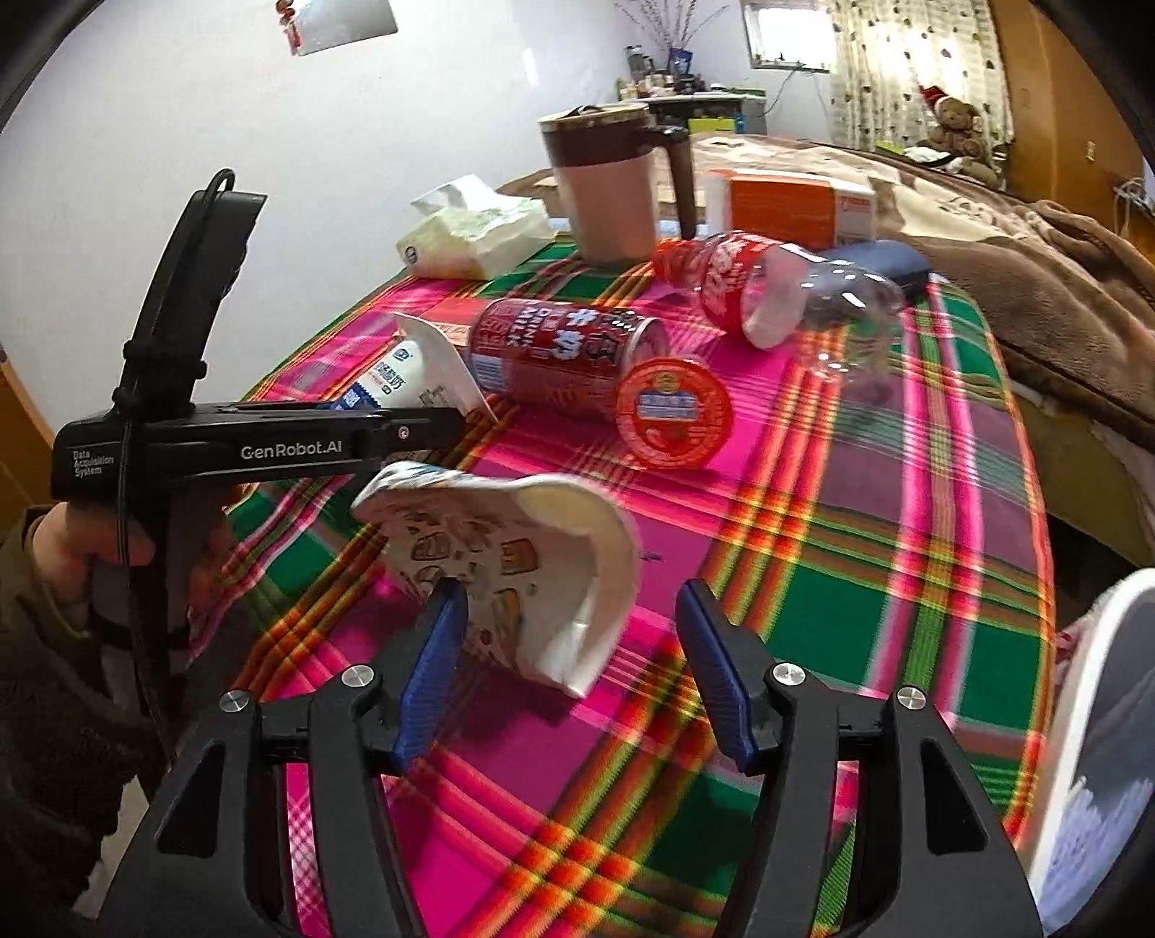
(1) I'm wondering whether the red round lid at pixel (676, 415) is less wide than 3 inches. Answer yes or no.
Solution: yes
